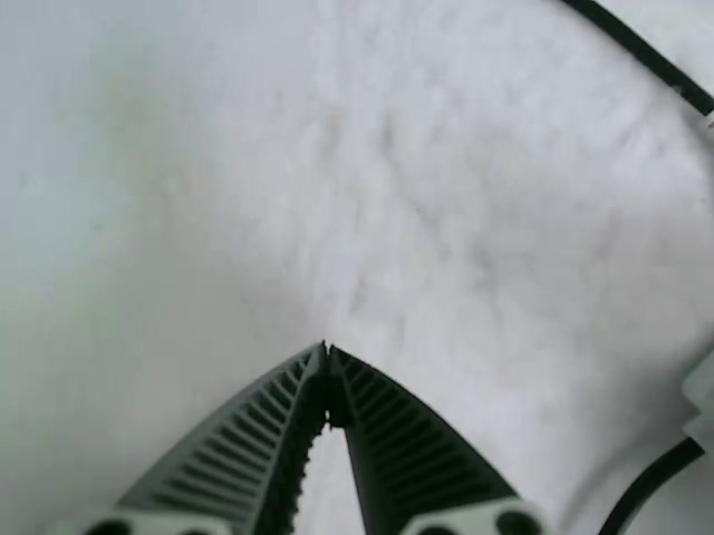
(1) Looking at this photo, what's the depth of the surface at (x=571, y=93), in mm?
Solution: 162 millimeters.
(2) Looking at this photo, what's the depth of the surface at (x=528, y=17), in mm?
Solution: 167 millimeters.
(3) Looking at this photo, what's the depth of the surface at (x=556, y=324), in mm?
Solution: 155 millimeters.
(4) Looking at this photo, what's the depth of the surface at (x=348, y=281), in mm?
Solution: 168 millimeters.
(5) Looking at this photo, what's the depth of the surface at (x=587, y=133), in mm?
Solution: 160 millimeters.
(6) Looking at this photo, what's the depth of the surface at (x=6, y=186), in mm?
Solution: 195 millimeters.
